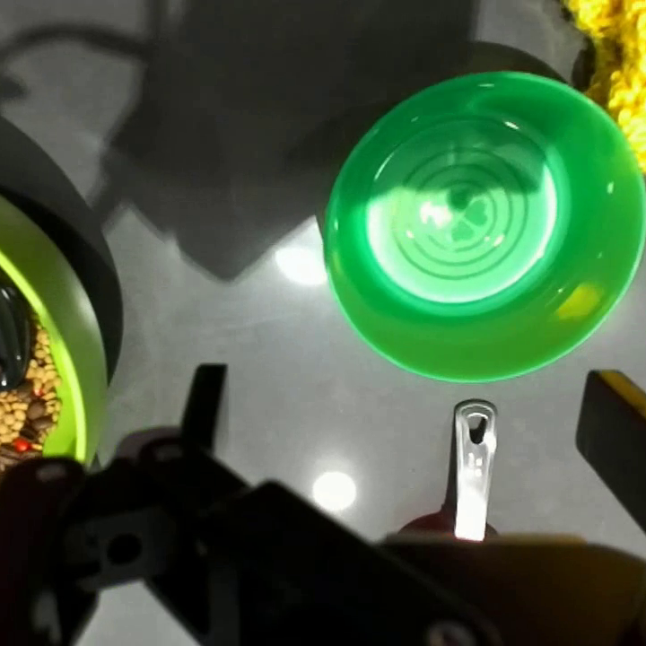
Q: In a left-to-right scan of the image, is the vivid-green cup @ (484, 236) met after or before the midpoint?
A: after
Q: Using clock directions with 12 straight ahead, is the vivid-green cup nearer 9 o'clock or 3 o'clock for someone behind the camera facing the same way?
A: 3 o'clock
